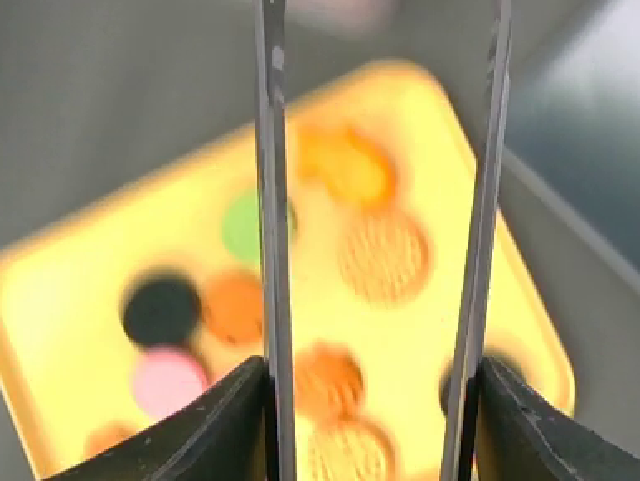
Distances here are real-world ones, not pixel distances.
The distance from the spot at column 342, row 241 to the spot at column 128, row 352 is 5.7 inches.
Relative to the camera, the spot at column 549, row 176 is deeper than the spot at column 208, row 448 by 10.0 inches.
The spot at column 128, row 352 has a depth from the camera of 15.5 inches.
Along the camera's viewing axis, the spot at column 342, row 241 is 14.3 inches out.
